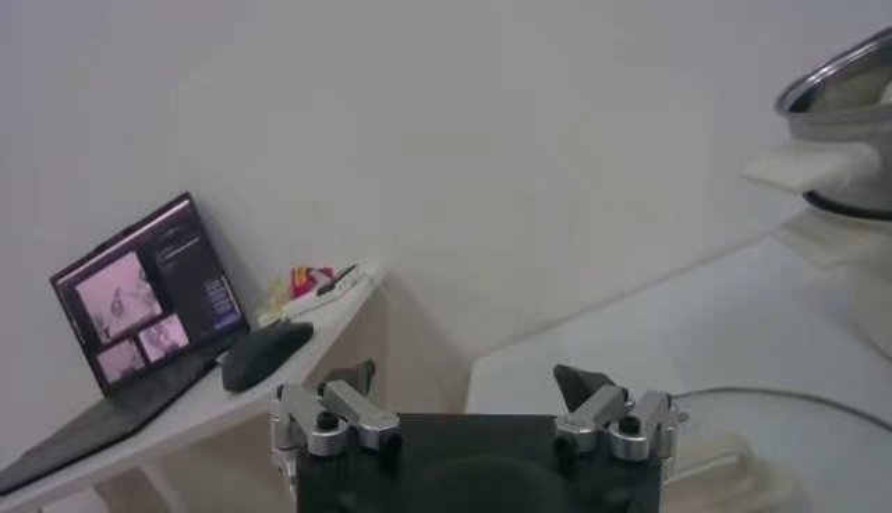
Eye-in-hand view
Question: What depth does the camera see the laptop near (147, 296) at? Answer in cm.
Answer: ~78.0cm

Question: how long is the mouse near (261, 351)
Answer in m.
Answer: ~0.098m

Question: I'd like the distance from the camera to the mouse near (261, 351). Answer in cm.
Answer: ~46.4cm

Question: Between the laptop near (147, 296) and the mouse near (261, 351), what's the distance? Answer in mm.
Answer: ~456mm

